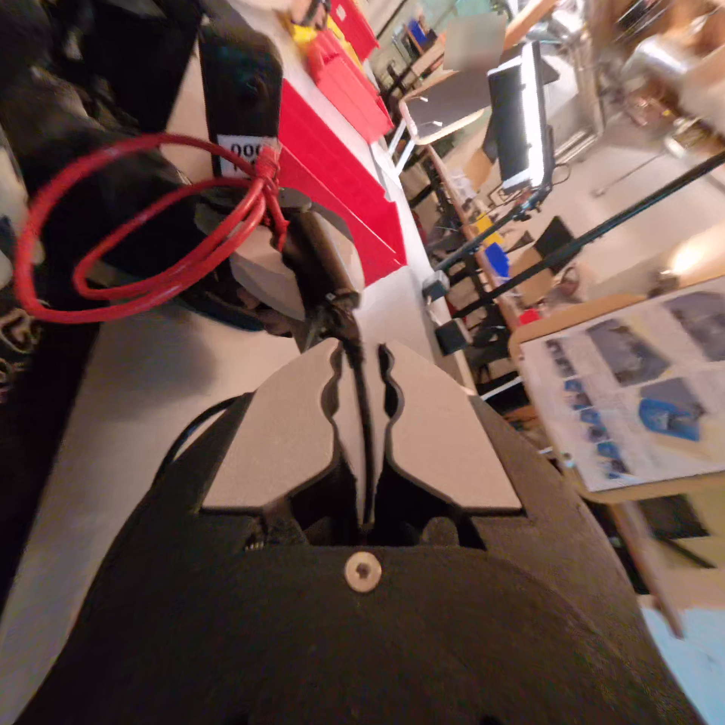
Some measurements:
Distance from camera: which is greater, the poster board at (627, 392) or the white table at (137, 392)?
the poster board

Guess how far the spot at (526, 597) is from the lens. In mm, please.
approx. 47 millimetres

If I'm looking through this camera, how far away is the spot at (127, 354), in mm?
approx. 244 millimetres

